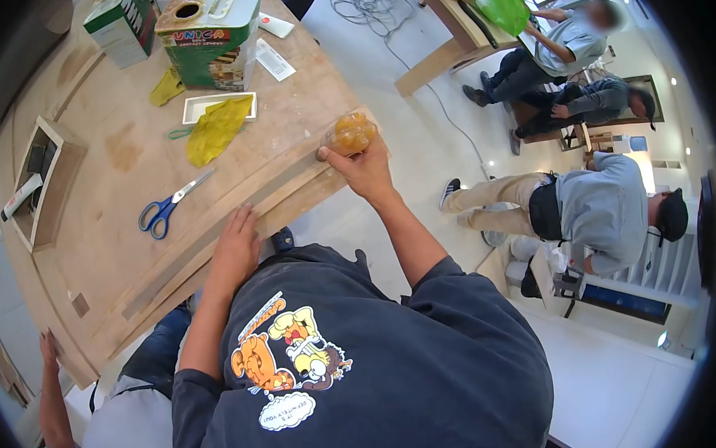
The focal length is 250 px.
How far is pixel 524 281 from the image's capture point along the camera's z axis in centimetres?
177.4

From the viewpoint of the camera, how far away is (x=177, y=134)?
396 millimetres

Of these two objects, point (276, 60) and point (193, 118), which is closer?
point (193, 118)

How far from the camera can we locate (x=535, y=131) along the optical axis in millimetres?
1769

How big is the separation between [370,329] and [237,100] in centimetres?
48.9

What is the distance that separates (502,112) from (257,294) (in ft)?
8.51

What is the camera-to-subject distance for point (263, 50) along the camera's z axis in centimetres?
45.7

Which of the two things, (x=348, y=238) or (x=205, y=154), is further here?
(x=348, y=238)

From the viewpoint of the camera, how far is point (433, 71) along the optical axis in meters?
1.30

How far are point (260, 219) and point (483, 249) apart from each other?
6.035 feet

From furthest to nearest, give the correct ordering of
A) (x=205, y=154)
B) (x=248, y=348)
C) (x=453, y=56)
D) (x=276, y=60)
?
(x=453, y=56), (x=276, y=60), (x=205, y=154), (x=248, y=348)

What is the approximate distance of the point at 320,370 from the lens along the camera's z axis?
224mm

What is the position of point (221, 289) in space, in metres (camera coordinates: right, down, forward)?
(-0.215, 0.104, 0.342)

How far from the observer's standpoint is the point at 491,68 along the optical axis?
5.754 feet

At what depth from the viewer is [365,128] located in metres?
0.33

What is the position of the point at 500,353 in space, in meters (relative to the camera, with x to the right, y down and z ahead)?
(0.135, 0.117, 0.179)

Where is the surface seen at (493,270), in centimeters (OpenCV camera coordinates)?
(113.0, 37.4, 181.6)

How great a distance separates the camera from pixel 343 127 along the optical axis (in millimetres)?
320

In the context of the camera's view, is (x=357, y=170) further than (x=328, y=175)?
No

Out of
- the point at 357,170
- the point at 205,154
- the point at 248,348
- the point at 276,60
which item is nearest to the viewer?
the point at 248,348

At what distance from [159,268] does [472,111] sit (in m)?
2.21

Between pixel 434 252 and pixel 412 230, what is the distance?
53 millimetres

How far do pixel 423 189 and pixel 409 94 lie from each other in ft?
2.19
